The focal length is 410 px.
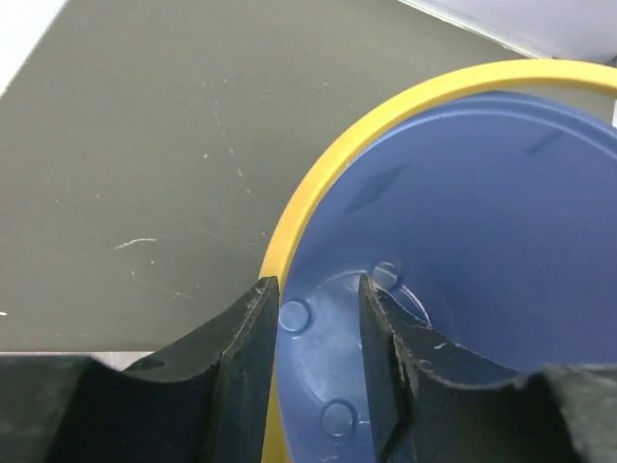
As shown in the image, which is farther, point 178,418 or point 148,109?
point 148,109

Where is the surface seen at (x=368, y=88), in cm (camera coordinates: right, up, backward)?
(7.6, 18.1, -52.1)

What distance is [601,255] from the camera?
219 millimetres

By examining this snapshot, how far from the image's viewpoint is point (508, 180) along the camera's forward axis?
0.715 feet

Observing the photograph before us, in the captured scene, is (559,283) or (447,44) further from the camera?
(447,44)

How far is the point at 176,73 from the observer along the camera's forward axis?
48.6 cm

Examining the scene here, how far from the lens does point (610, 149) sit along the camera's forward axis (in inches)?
7.63

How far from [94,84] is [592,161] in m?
0.485

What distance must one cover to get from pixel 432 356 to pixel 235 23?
21.01 inches

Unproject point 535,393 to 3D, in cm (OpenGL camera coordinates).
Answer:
(1.8, -1.3, -3.2)

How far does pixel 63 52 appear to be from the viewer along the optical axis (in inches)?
18.58

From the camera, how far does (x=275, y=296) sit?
0.416 feet

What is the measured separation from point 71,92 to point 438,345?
50.8cm

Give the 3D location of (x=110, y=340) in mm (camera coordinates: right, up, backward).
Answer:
(-192, -106, -400)

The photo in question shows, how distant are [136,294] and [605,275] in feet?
1.276

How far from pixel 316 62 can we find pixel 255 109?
104mm

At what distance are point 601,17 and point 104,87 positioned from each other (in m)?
0.647

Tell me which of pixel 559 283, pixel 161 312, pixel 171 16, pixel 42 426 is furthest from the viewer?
pixel 171 16

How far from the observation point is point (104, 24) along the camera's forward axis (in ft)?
1.602

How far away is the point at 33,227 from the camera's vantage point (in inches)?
16.41

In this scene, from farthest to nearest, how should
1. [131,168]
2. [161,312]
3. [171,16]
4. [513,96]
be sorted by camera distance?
[171,16] > [131,168] > [161,312] > [513,96]

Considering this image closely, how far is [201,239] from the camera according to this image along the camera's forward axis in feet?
1.440
